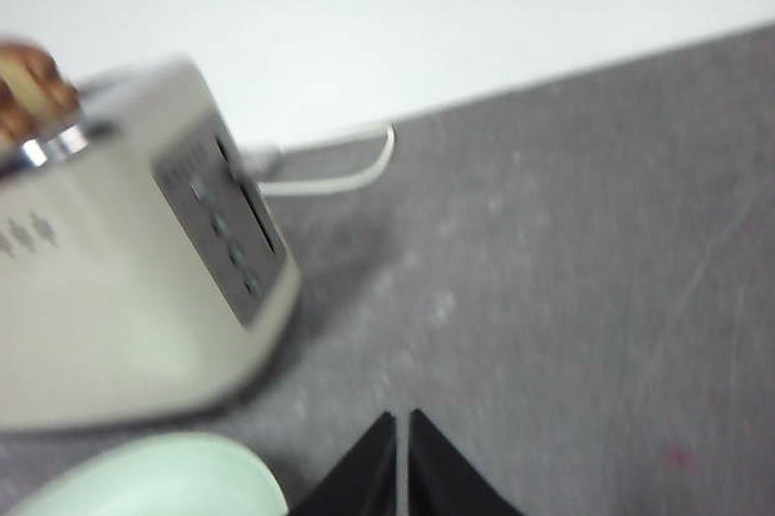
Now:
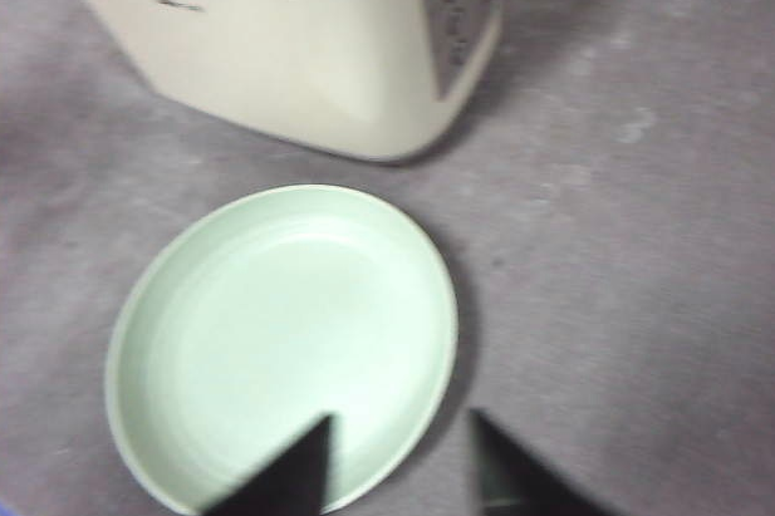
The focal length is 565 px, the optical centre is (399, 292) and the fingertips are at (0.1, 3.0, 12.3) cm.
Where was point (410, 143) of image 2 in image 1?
[227, 375]
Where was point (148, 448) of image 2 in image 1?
out of view
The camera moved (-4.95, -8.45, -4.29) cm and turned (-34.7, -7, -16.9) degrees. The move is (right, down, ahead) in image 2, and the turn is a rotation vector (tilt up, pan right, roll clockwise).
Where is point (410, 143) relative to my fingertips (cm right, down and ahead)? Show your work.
Match in image 1: (227, 375)
Lens distortion: small
Without the rotation = (227, 375) rotated by (34.7, 7, 16.9) degrees = (321, -32)
Disparity in y = -32 - 143 = -175 px
Pixels from centre = -32 - 292 = -324 px
Depth = (focal length * move down - pixels from centre * move ahead) / disparity = (565 * (-8.45) - (-324) * (-4.29)) / (-175) = (-4774.25 - 1389.96) / (-175) = -6164.21 / (-175) = 35.2 cm
Right of the camera = (x - centre x) * depth / focal length = (410 - 399) * 35.2 / 565 = 0.7 cm
Down from the camera = (y - centre y) * depth / focal length = (143 - 292) * 35.2 / 565 = -9.3 cm
Offset = (right, down, depth) - fingertips = (0.7, -9.3, 35.2) - (0.1, 3.0, 12.3) = (0.6, -12.3, 22.9) cm
Is that point where the fingertips would close? no
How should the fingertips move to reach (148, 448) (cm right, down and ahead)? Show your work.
Match in image 1: out of view, so can't triangulate
Estimated depth: about 31.2 cm
Right of the camera: about -13.7 cm
Down from the camera: about 8.6 cm
Offset = (right, down, depth) - fingertips = (-13.7, 8.6, 31.2) - (0.1, 3.0, 12.3) = (-13.8, 5.6, 18.9) cm
Is that point where the fingertips would close? no
